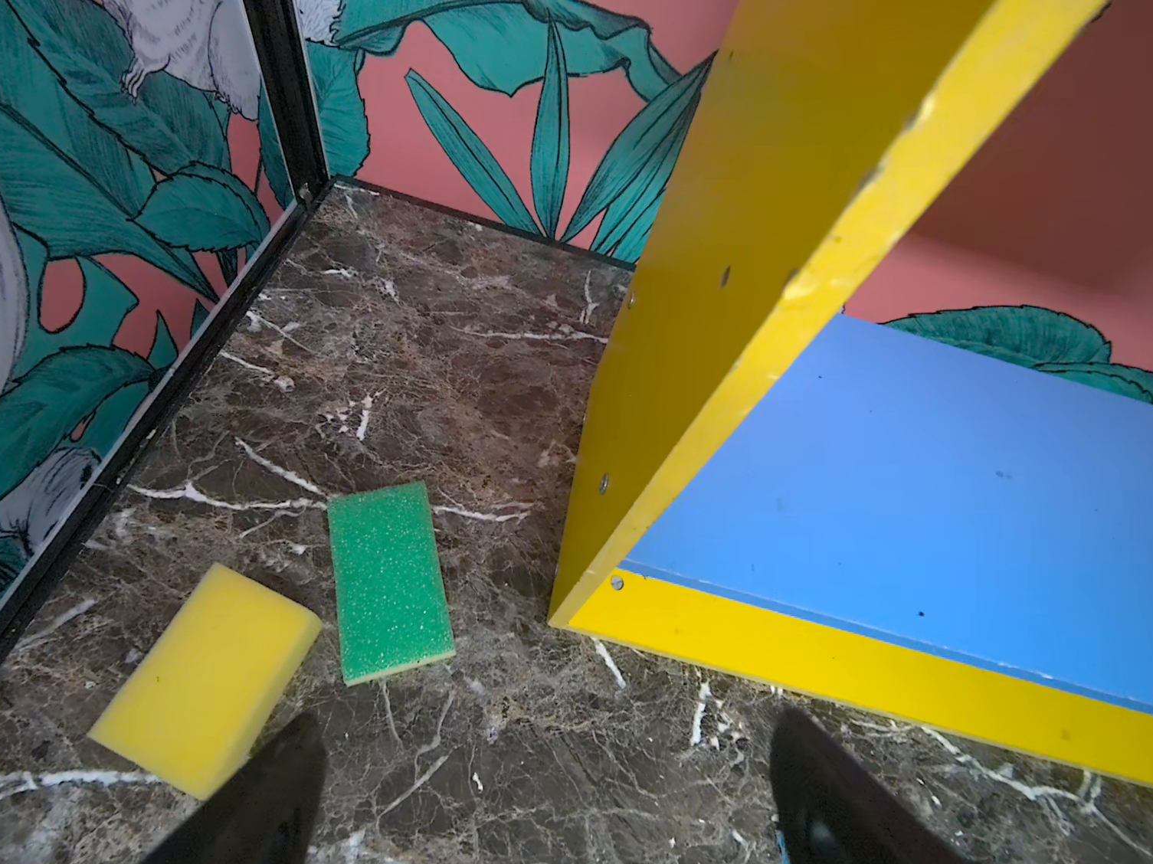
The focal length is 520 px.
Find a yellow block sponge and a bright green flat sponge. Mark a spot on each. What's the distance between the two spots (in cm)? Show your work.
Yellow block sponge: pixel (204, 676), depth ≈ 29.1 cm
Bright green flat sponge: pixel (390, 580), depth ≈ 34.1 cm
Difference across the image ≈ 9.8 cm
Depth difference = 34.1 − 29.1 = 5.0 cm
Straight-line distance = √(difference across the image² + depth difference²) = √(9.8² + 5.0²) = 11.0 cm
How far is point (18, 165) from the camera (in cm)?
29.8
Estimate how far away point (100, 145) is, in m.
0.345
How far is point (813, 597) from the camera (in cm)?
24.8
